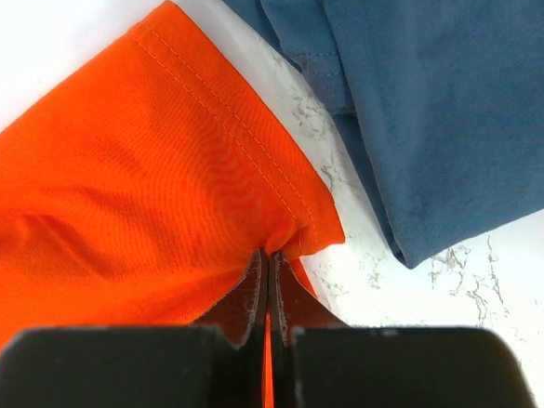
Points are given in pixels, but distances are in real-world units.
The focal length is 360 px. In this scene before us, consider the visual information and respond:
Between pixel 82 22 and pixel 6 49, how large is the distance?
30mm

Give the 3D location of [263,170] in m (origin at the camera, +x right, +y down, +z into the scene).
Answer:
(-0.003, -0.013, 0.141)

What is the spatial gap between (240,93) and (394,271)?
10.0 cm

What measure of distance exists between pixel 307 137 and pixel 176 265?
0.242 ft

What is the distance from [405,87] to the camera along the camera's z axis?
119 millimetres

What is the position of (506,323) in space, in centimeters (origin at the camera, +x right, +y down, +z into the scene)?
(11.0, 5.6, 16.7)

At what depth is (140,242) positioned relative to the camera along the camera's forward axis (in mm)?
144

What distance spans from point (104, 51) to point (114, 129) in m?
0.03

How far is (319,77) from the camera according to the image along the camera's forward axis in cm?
12.3

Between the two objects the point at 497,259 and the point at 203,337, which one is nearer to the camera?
the point at 203,337

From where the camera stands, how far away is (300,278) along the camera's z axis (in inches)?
6.06

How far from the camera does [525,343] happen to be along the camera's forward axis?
169 mm

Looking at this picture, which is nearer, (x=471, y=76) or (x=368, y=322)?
(x=471, y=76)

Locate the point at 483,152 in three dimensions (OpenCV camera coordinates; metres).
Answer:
(0.073, -0.018, 0.125)

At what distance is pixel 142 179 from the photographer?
0.14 meters

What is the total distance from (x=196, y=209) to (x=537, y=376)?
181mm

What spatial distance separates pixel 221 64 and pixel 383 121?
0.206ft

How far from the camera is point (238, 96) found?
0.14 metres

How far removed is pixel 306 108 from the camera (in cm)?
14.6

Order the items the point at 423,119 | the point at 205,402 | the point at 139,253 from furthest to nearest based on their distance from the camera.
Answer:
the point at 139,253 → the point at 423,119 → the point at 205,402

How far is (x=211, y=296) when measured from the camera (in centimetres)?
15.1

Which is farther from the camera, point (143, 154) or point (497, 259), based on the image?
point (497, 259)

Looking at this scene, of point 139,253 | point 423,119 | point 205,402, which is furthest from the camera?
point 139,253
